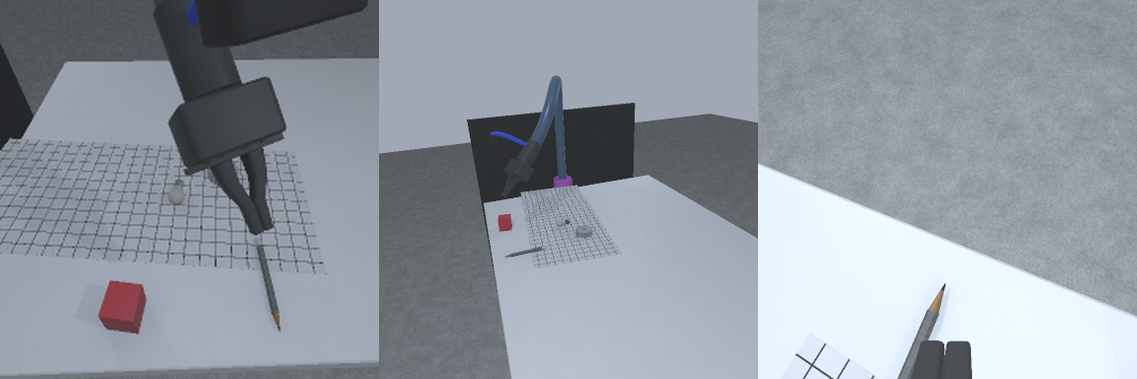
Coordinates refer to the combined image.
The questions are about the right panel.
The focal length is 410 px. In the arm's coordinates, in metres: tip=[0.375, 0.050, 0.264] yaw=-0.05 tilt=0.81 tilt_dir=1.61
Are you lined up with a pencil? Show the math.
Pencil: at (922, 334)
Going straight down, the gripper lands at: (988, 346)
Offset right in the picture ≈ -0.049 m
Offset up in the picture ≈ 0.008 m
Picture right, in the arm's axes = (cos(yaw), sin(yaw)) = (cos(-0.05), sin(-0.05)) = (0.999, -0.050)
Picture up, in the arm's axes = (-sin(yaw), cos(yaw)) = (0.050, 0.999)
Move = offset right × picture right + offset up × picture up = -0.049 × (0.999, -0.050) + 0.008 × (0.050, 0.999) = (-0.049, 0.010) m
Target = tip + move = (0.375, 0.050) + (-0.049, 0.010) = (0.326, 0.060) m
Length of the move = √((-0.049)² + 0.010²) = 0.050 m
Lined up (within 0.02 m)? 0.050 ≥ 0.02, so no
